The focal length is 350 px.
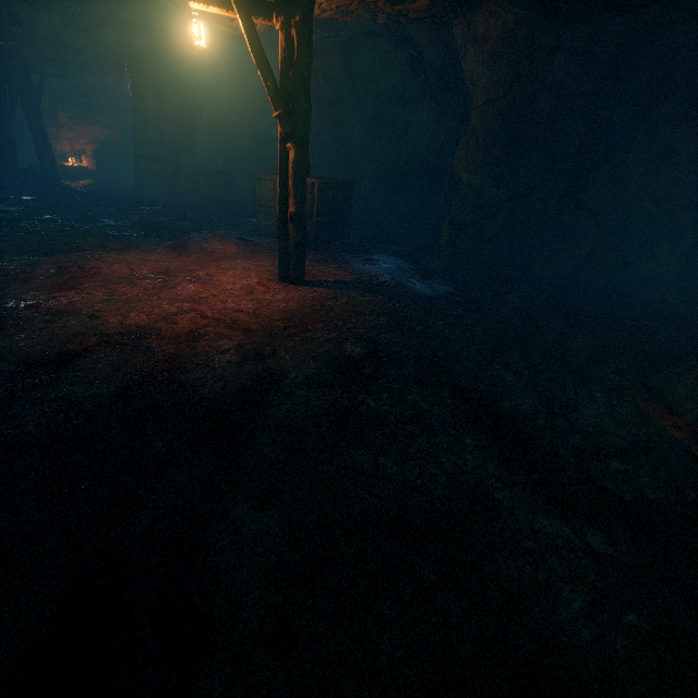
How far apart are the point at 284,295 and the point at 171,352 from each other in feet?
8.09

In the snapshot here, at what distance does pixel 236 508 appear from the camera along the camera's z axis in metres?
2.53

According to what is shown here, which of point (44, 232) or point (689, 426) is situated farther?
point (44, 232)

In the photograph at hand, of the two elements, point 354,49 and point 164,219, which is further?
point 164,219

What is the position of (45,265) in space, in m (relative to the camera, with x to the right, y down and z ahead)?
(-5.35, -1.47, 6.14)

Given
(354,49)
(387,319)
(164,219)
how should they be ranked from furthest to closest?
(164,219) > (354,49) > (387,319)

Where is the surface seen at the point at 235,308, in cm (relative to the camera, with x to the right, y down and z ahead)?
(-185, -67, 568)

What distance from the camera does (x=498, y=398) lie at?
13.8ft

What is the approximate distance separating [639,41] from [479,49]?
2753mm

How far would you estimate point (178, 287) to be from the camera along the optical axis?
622 centimetres

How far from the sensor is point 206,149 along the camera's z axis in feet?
40.8

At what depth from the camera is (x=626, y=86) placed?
6980 mm

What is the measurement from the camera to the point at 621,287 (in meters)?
8.44

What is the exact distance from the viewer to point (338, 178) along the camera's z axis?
13156 millimetres

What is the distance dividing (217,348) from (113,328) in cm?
150

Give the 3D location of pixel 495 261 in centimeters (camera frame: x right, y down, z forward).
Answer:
(327, -195, 777)

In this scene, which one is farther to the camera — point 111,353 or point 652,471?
point 111,353

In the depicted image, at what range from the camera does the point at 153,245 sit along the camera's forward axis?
28.1 feet

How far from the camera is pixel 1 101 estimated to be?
13.0 meters

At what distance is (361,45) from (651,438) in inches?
447

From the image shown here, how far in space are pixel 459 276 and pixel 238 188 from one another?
9770 mm

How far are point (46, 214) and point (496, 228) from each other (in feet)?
41.2

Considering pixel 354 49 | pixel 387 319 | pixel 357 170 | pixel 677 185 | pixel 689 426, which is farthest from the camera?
pixel 357 170
